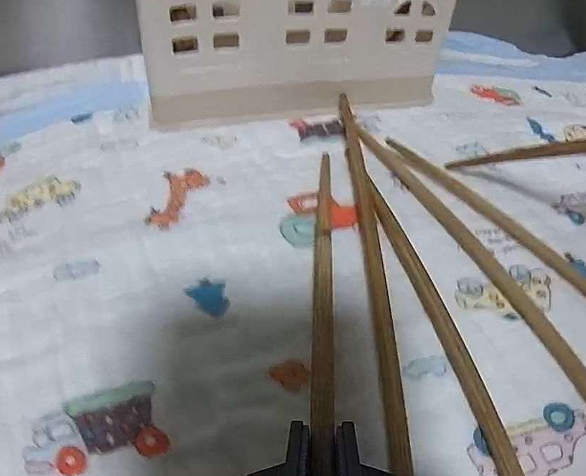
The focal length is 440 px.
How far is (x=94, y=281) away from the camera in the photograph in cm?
17.3

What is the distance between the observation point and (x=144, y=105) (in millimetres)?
278

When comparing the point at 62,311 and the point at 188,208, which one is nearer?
the point at 62,311

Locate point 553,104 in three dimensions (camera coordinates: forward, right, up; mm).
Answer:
(333, 224, 130)

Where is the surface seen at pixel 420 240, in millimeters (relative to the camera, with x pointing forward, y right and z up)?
(196, 58, 0)

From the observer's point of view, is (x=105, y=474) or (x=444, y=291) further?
(x=444, y=291)

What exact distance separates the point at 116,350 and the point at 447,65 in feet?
1.136

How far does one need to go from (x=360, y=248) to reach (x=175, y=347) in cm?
8.8

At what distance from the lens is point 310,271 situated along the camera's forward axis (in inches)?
7.11

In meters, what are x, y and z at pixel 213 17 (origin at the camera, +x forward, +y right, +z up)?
(0.215, -0.043, 0.120)

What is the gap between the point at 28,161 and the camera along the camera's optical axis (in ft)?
0.777

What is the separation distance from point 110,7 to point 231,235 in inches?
8.78

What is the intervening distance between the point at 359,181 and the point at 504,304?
0.092m

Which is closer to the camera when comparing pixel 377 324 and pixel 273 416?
pixel 273 416

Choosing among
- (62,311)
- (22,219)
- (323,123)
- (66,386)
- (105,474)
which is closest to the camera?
(105,474)

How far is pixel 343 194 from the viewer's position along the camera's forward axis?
0.709ft

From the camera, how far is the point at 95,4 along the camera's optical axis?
272 millimetres

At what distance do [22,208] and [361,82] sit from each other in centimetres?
21.0

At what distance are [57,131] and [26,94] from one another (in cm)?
5.5

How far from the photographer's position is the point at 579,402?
0.456 ft

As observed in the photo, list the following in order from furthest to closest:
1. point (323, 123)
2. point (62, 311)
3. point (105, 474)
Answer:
point (323, 123) > point (62, 311) > point (105, 474)

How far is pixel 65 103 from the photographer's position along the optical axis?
278 mm

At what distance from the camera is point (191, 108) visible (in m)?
0.252
